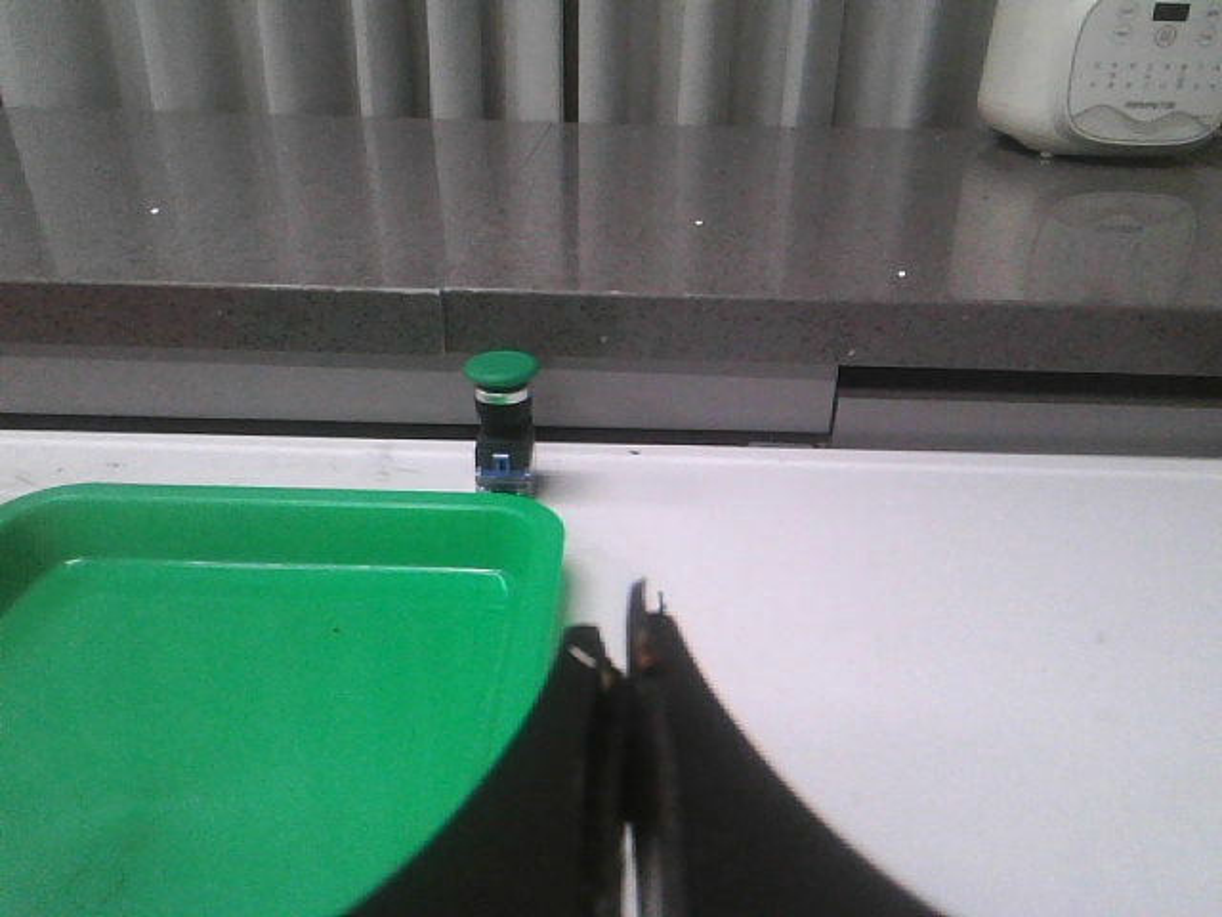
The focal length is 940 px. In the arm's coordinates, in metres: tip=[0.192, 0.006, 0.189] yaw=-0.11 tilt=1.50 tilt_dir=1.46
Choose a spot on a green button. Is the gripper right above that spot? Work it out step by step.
Green button: at (499, 371)
Going straight down, the gripper lands: below the picture
Error right in the picture ≈ -0.060 m
Error up in the picture ≈ 0.342 m
Picture right, in the arm's axes = (cos(yaw), sin(yaw)) = (cos(-0.11), sin(-0.11)) = (0.994, -0.110)
Picture up, in the arm's axes = (-sin(yaw), cos(yaw)) = (0.110, 0.994)
Move = error right · picture right + error up · picture up = -0.060 · (0.994, -0.110) + 0.342 · (0.110, 0.994) = (-0.022, 0.347) m
New position = tip + move = (0.192, 0.006) + (-0.022, 0.347) = (0.170, 0.353) m
Length of the move = √((-0.022)² + 0.347²) = 0.348 m
Lined up (within 0.02 m)? 0.348 ≥ 0.02, so no
